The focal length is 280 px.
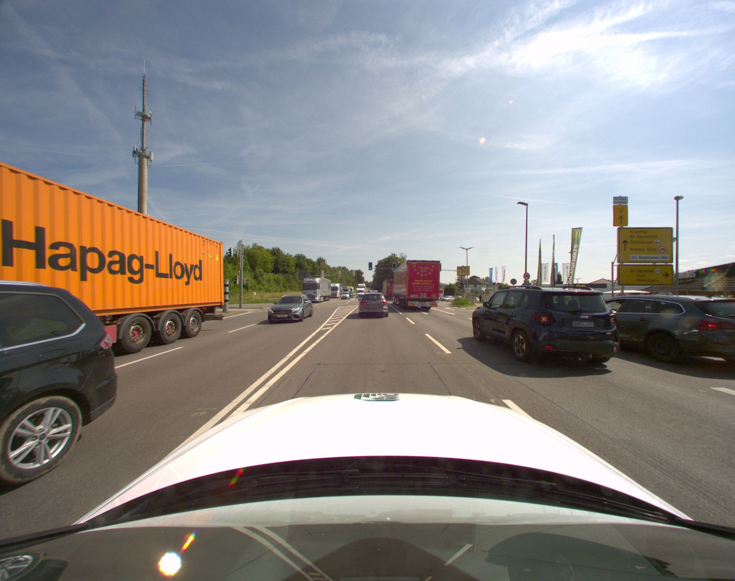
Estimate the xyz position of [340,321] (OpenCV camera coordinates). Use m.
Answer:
(-1.64, 1.66, 14.29)

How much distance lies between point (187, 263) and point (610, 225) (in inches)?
679

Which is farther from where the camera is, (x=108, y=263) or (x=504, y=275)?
(x=504, y=275)

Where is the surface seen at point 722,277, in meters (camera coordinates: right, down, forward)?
(23.13, -0.73, 18.19)

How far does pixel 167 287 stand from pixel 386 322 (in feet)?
29.0

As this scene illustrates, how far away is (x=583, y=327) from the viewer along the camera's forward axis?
16.7 feet

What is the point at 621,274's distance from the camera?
1158cm

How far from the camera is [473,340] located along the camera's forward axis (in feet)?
27.6

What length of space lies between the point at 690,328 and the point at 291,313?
14.4 m

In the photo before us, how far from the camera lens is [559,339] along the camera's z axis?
5.07m

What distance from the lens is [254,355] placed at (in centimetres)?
686

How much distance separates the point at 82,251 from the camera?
20.7 feet

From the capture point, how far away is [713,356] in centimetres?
525

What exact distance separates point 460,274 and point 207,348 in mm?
41574

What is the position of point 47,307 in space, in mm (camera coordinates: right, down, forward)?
(-3080, 174, 2604)

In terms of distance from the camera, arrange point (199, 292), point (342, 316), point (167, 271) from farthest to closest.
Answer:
point (342, 316) > point (199, 292) > point (167, 271)

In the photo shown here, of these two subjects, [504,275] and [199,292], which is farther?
[504,275]

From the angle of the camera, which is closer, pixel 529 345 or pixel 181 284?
pixel 529 345

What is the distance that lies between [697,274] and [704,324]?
24929mm

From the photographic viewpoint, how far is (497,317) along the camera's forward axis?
23.4ft

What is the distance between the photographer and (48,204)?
18.4ft

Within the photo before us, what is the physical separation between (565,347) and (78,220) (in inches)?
416

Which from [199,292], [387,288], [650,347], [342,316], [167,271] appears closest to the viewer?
[650,347]
